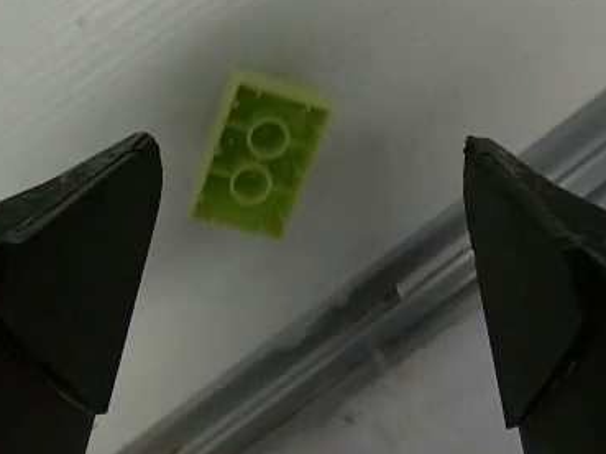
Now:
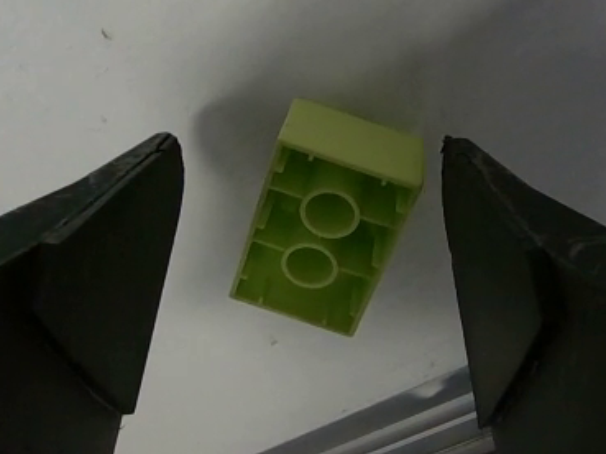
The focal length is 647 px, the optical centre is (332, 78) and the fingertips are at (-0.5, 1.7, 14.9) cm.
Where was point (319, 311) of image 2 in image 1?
[257, 222]
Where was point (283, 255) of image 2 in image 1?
[231, 179]
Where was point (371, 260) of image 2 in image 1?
[295, 175]
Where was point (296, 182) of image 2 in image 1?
[245, 116]
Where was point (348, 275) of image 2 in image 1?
[278, 191]
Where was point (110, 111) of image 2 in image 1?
[76, 85]
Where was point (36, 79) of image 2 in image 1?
[11, 58]
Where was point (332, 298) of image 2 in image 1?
[266, 211]
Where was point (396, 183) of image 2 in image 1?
[317, 108]
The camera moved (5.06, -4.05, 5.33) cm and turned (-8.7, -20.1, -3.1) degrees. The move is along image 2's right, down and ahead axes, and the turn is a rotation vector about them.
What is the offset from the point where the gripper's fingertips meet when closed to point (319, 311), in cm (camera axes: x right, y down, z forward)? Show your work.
Match in image 1: (257, 222)
Lens distortion: small
With the camera's turn undone = (257, 222) rotated by (8.7, 20.1, 3.1) degrees = (482, 124)
Parallax in y = 124 - 311 = -187 px
Pixels from centre = 124 - 78 = 46 px
Depth = (focal length * move down - pixels from centre * move ahead) / parallax = (647 * (-4.05) - 46 * 5.33) / (-187) = (-2620.35 - 245.18) / (-187) = -2865.53 / (-187) = 15.3 cm
Right of the camera = (x - centre x) * depth / focal length = (319 - 332) * 15.3 / 647 = -0.3 cm
Down from the camera = (y - centre y) * depth / focal length = (311 - 78) * 15.3 / 647 = 5.5 cm
Offset = (right, down, depth) - fingertips = (-0.3, 5.5, 15.3) - (-0.5, 1.7, 14.9) = (0.2, 3.8, 0.4) cm
Would the fingertips close on that exact spot? no
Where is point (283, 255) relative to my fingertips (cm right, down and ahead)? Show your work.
Match in image 1: (231, 179)
Lens distortion: small
With the camera's turn undone = (231, 179) rotated by (8.7, 20.1, 3.1) degrees = (458, 80)
Parallax in x = 458 - 283 = 175 px
Pixels from centre = 458 - 332 = 126 px
Depth = (focal length * move right - pixels from centre * move ahead) / parallax = (647 * 5.06 - 126 * 5.33) / 175 = (3273.82 - 671.58) / 175 = 2602.24 / 175 = 14.9 cm
Right of the camera = (x - centre x) * depth / focal length = (283 - 332) * 14.9 / 647 = -1.1 cm
Down from the camera = (y - centre y) * depth / focal length = (255 - 78) * 14.9 / 647 = 4.1 cm
Offset = (right, down, depth) - fingertips = (-1.1, 4.1, 14.9) - (-0.5, 1.7, 14.9) = (-0.6, 2.4, 0.0) cm
Would the fingertips close on that exact spot? maybe
